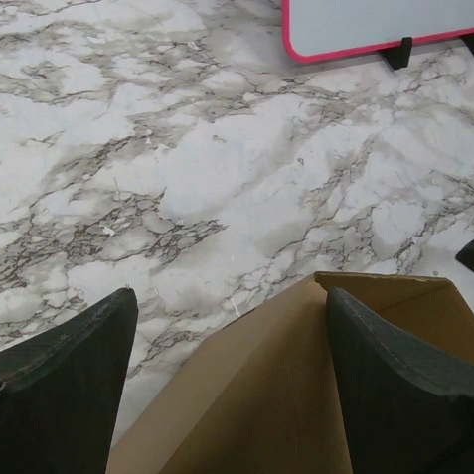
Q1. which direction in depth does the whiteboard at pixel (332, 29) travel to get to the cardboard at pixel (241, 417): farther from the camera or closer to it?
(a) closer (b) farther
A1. (a) closer

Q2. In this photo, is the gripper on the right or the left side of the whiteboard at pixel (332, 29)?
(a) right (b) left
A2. (b) left

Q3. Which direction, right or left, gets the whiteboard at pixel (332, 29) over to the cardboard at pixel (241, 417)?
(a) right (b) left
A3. (b) left

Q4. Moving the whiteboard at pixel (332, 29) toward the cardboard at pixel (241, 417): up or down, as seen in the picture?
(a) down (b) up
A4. (a) down

